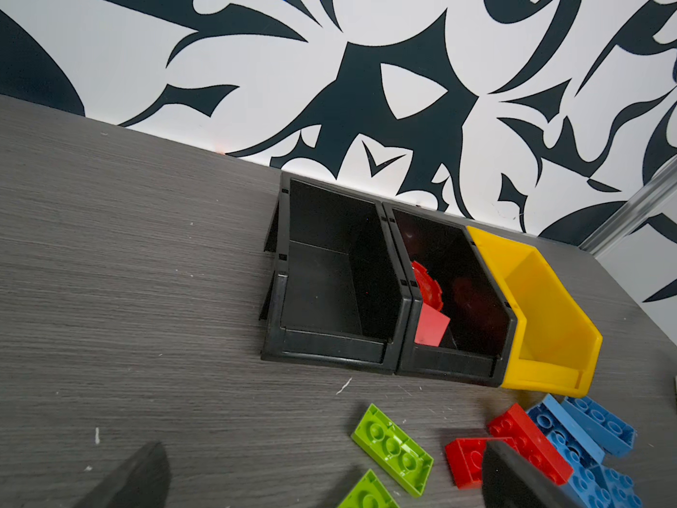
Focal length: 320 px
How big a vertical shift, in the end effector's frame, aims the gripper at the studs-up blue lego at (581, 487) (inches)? 8.1 inches down.
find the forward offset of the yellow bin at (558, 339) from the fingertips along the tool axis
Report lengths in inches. About 10.0 inches.
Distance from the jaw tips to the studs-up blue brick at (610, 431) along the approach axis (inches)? About 6.7 inches.
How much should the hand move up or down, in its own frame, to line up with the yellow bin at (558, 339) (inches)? 5.9 inches down.
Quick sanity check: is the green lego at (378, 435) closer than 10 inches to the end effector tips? Yes.
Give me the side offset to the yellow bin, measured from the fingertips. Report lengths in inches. 11.4 inches right.
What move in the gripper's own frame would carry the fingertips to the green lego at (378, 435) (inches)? 2.0 inches right, 5.6 inches down, 4.8 inches forward.
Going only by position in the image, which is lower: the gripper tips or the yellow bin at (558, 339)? The gripper tips.
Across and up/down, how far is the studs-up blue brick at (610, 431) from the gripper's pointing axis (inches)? 12.0 inches right, 7.8 inches down.
